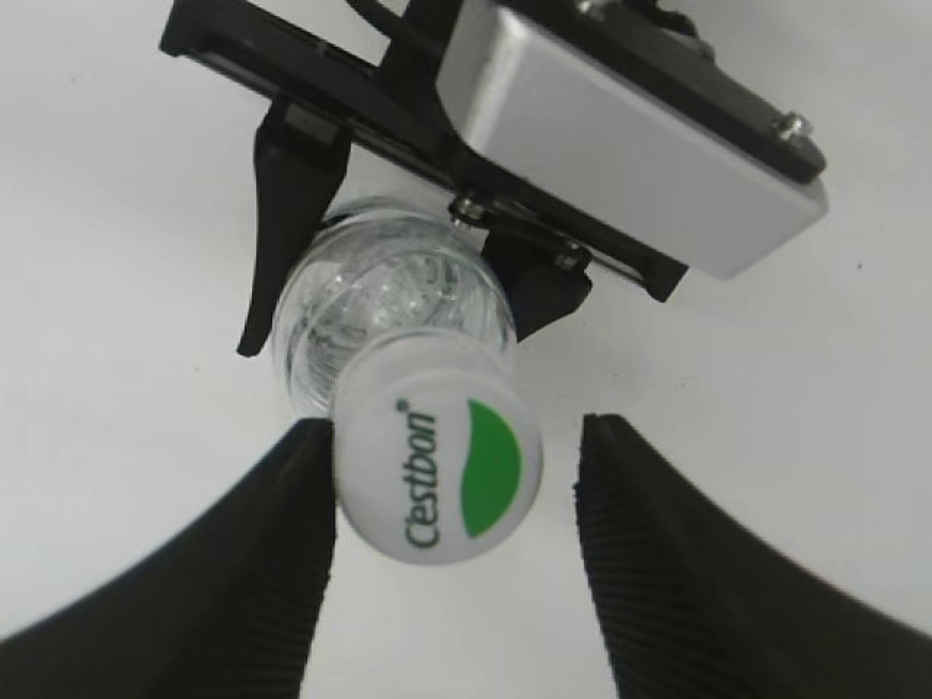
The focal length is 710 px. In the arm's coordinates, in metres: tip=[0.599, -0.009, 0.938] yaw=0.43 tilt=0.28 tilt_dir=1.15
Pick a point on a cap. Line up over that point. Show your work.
Cap: pixel (436, 444)
Where the gripper would land: (462, 472)
Offset right in the image ≈ -0.008 m
Offset up in the image ≈ 0.012 m
Image right, in the arm's axes = (cos(yaw), sin(yaw)) = (cos(0.43), sin(0.43)) = (0.909, 0.417)
Image up, in the arm's axes = (-sin(yaw), cos(yaw)) = (-0.417, 0.909)
Move = offset right * image right + offset up * image up = -0.008 * (0.909, 0.417) + 0.012 * (-0.417, 0.909) = (-0.012, 0.008) m
Goal = tip + move = (0.599, -0.009) + (-0.012, 0.008) = (0.587, -0.001) m
Length of the move = sqrt((-0.012)^2 + 0.008^2) = 0.014 m
Already lined up (within 0.02 m)? 0.014 < 0.02, so yes
